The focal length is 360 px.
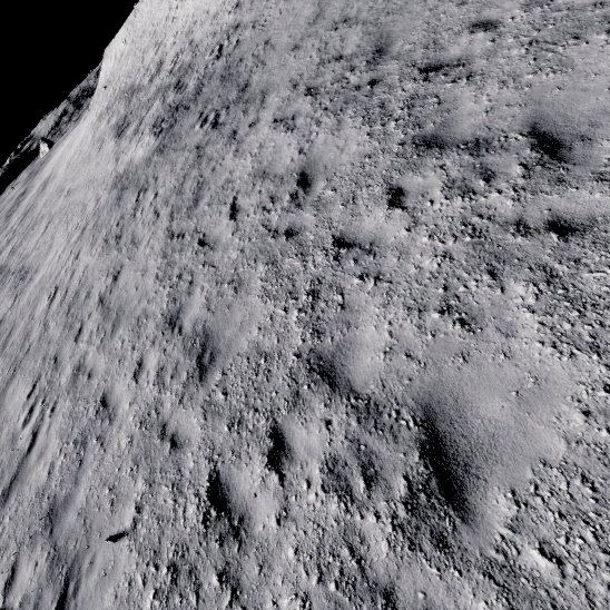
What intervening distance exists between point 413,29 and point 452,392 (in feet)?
27.9

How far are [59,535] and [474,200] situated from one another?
328 inches

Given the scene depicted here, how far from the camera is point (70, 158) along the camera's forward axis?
36.2m

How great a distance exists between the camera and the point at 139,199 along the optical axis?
1317 cm

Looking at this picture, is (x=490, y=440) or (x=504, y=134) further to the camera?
(x=504, y=134)

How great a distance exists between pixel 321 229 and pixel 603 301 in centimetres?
397

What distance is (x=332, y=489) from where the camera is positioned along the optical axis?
148 inches

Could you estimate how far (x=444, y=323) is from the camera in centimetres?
414

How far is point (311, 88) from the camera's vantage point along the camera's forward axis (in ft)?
32.1

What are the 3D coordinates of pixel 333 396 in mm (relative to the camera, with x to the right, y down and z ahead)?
(343, 1140, 4360)

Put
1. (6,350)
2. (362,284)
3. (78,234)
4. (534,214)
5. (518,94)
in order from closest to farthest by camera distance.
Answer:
(534,214) < (362,284) < (518,94) < (6,350) < (78,234)

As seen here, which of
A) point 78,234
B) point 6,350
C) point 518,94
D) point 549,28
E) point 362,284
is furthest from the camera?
point 78,234

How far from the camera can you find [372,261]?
5248 mm

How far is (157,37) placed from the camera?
33.3 meters

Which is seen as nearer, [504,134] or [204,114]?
[504,134]

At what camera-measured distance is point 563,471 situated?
291 cm

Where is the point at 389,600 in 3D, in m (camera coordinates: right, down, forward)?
(0.72, 2.55, 2.99)

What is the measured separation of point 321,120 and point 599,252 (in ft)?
21.5

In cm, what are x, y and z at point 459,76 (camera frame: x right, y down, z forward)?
(265, -394, 654)

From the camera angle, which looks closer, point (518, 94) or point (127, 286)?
point (518, 94)

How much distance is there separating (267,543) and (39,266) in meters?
19.6

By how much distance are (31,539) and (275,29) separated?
59.2 ft

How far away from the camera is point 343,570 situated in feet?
10.8
